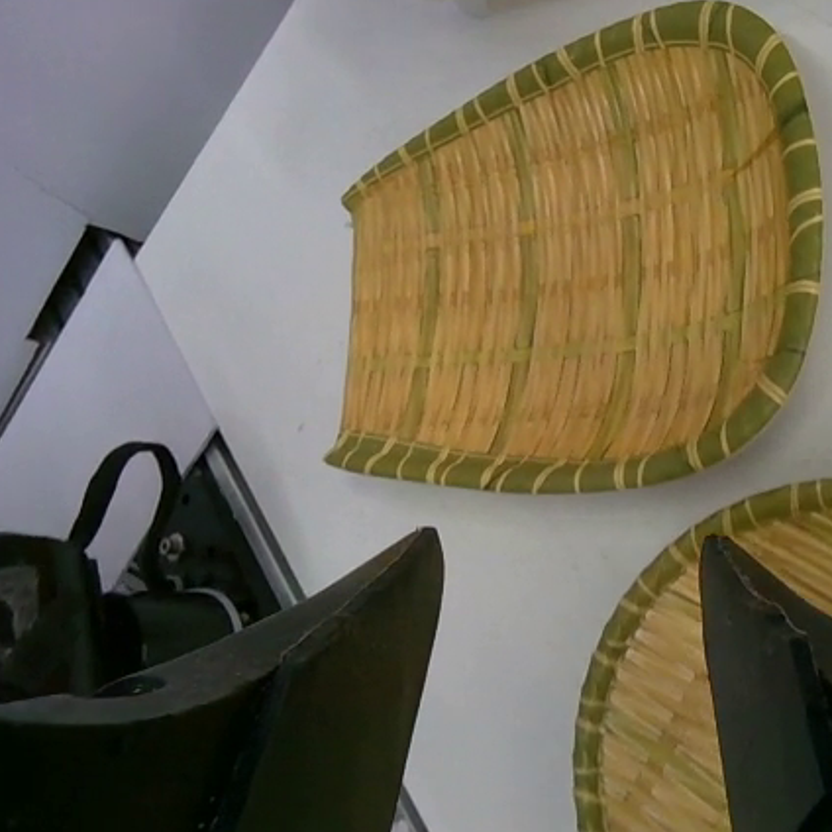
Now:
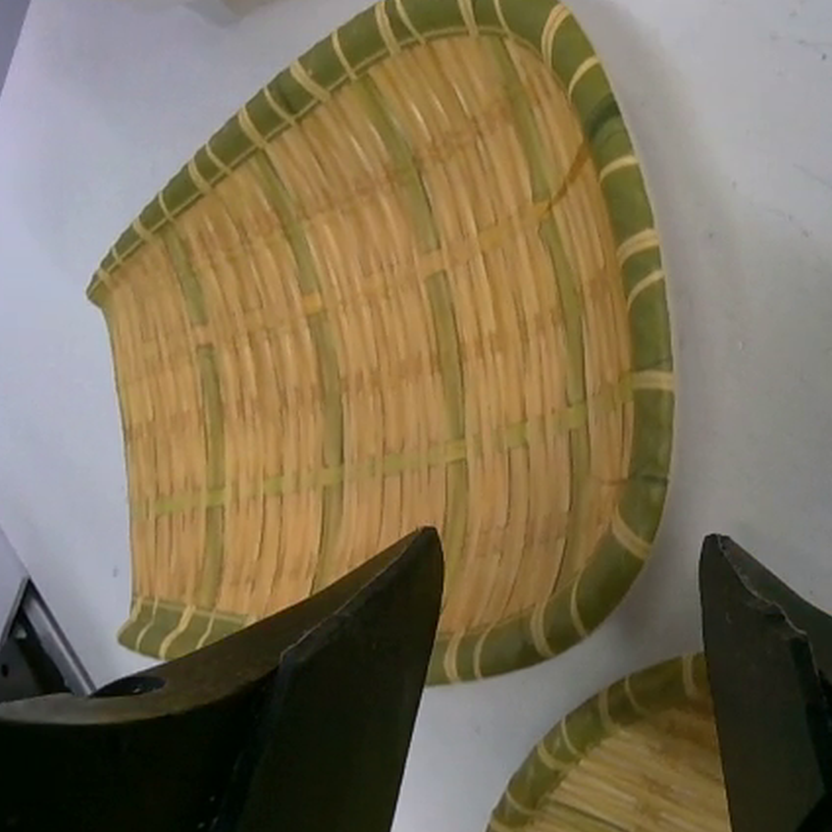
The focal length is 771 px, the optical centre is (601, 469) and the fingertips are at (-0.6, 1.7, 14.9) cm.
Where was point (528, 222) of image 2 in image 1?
[714, 184]
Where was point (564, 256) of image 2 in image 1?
[739, 209]
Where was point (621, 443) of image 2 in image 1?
[769, 334]
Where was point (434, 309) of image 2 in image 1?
[625, 241]
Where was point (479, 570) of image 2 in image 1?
[639, 424]
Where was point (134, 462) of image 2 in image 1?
[358, 329]
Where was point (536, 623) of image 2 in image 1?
[690, 448]
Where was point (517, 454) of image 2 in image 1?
[677, 347]
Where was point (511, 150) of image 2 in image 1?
[711, 131]
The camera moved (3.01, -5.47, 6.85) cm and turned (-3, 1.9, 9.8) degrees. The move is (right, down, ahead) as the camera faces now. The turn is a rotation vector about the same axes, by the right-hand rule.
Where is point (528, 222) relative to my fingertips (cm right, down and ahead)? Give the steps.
In image 1: (714, 184)
Lens distortion: small
With the camera's turn undone = (714, 184) rotated by (3, -1.9, -9.8) degrees = (636, 125)
Parallax in x = 636 - 528 = 108 px
Pixels from centre = 636 - 601 = 35 px
Depth = (focal length * move right - pixels from centre * move ahead) / parallax = (771 * 3.01 - 35 * 6.85) / 108 = (2320.71 - 239.75) / 108 = 2080.96 / 108 = 19.3 cm
Right of the camera = (x - centre x) * depth / focal length = (528 - 601) * 19.3 / 771 = -1.8 cm
Down from the camera = (y - centre y) * depth / focal length = (222 - 469) * 19.3 / 771 = -6.2 cm
Offset = (right, down, depth) - fingertips = (-1.8, -6.2, 19.3) - (-0.6, 1.7, 14.9) = (-1.2, -7.9, 4.4) cm
Would closing now pinch that exact spot? no
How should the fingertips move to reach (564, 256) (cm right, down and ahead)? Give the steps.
In image 1: (739, 209)
Lens distortion: small
With the camera's turn undone = (739, 209) rotated by (3, -1.9, -9.8) degrees = (665, 147)
Parallax in y = 147 - 256 = -109 px
Pixels from centre = 147 - 469 = -322 px
Depth = (focal length * move down - pixels from centre * move ahead) / parallax = (771 * (-5.47) - (-322) * 6.85) / (-109) = (-4217.37 - (-2205.7)) / (-109) = -2011.67 / (-109) = 18.5 cm
Right of the camera = (x - centre x) * depth / focal length = (564 - 601) * 18.5 / 771 = -0.9 cm
Down from the camera = (y - centre y) * depth / focal length = (256 - 469) * 18.5 / 771 = -5.1 cm
Offset = (right, down, depth) - fingertips = (-0.9, -5.1, 18.5) - (-0.6, 1.7, 14.9) = (-0.3, -6.8, 3.6) cm
Would closing now pinch that exact spot? no
